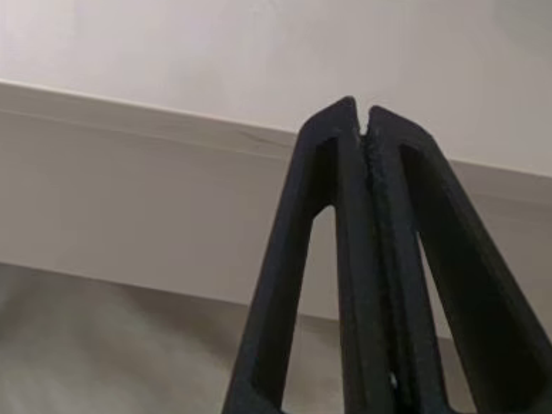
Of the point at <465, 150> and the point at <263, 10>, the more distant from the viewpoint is the point at <263, 10>.
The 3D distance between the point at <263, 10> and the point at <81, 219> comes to 143 millimetres.
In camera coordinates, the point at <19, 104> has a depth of 392 millimetres.
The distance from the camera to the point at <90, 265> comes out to 447 millimetres.
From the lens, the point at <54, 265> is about 450 millimetres away.
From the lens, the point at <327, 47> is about 452 millimetres away.
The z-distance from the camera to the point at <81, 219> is 428 millimetres.
